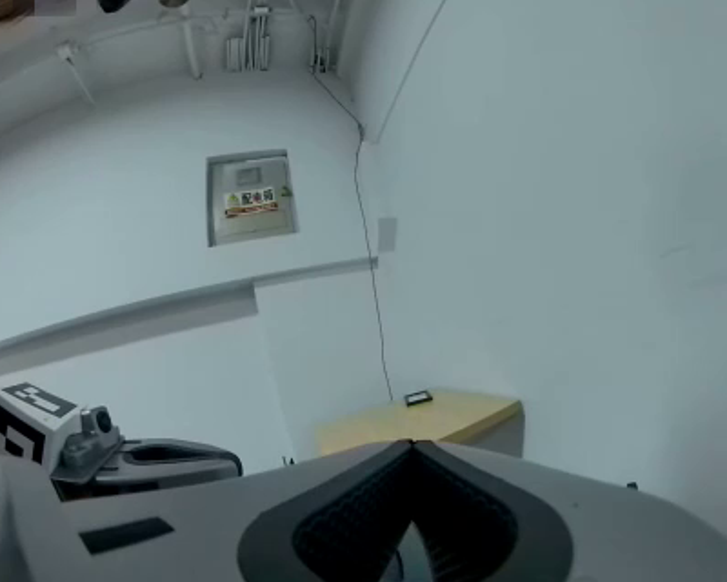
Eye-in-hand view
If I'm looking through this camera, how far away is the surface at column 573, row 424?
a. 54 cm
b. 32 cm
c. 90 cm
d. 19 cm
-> a
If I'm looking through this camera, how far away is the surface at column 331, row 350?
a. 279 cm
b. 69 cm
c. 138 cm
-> c
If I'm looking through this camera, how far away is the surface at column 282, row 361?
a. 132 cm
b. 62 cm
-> a
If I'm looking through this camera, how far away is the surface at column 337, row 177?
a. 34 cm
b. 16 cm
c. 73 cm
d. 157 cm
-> d
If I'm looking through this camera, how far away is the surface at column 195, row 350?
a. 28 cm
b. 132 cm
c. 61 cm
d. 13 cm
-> b
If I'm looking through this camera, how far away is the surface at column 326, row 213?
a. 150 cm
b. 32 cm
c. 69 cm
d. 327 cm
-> a
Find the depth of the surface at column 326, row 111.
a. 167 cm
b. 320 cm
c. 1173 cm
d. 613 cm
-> a
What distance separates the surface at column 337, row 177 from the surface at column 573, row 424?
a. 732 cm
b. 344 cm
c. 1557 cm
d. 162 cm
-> d
